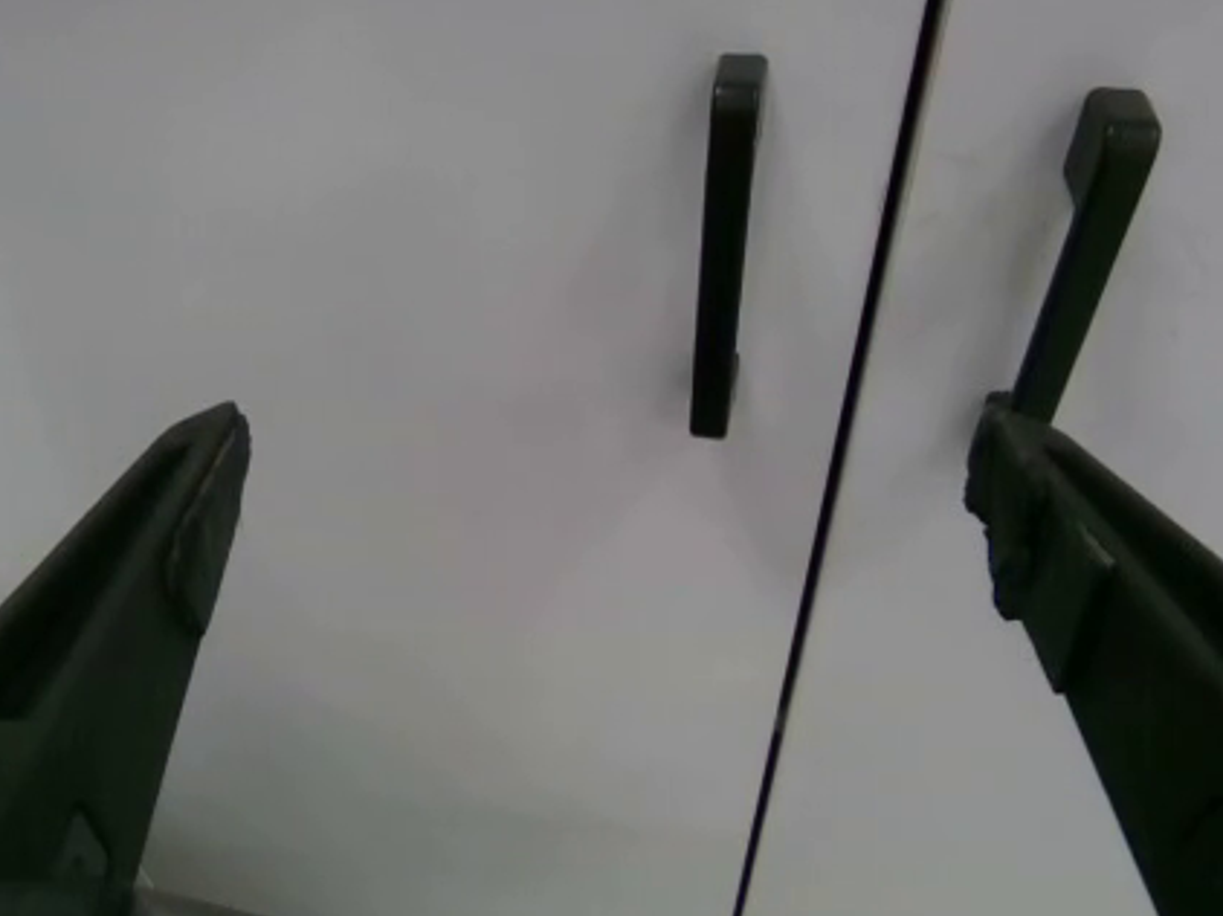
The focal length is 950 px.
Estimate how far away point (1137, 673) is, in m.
0.09
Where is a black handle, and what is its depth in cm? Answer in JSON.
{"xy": [737, 100], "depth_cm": 21.5}
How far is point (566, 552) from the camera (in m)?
0.34
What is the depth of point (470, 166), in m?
0.26
